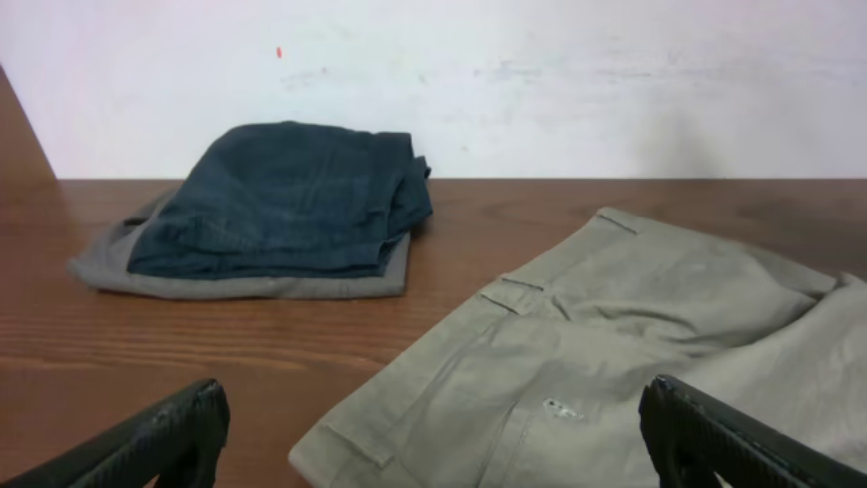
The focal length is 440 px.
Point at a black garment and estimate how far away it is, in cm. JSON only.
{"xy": [300, 201], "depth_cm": 45.2}
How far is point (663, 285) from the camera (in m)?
0.388
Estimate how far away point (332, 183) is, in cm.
47.8
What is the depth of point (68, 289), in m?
0.402
